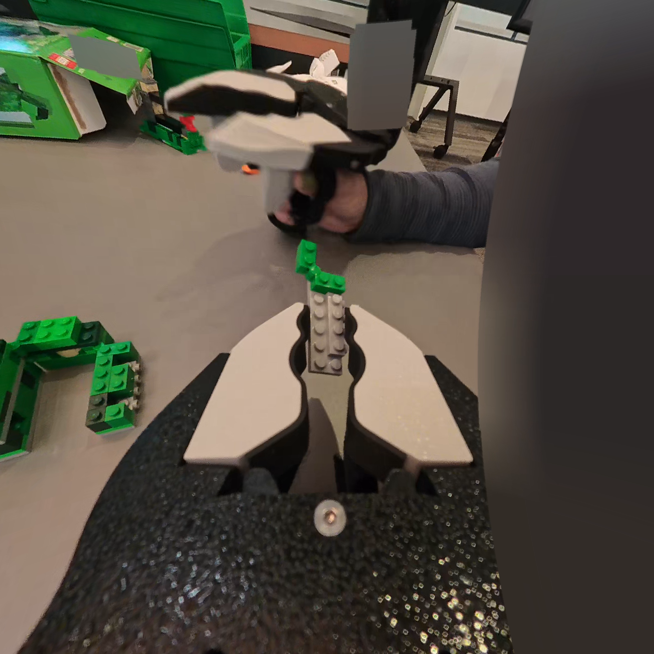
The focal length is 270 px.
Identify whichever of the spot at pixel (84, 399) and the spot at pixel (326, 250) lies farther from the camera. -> I'd go with the spot at pixel (326, 250).
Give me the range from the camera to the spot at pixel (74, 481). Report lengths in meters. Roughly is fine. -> Maybe 0.13 m.
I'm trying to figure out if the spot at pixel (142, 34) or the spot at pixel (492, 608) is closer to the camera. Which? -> The spot at pixel (492, 608) is nearer the lens.
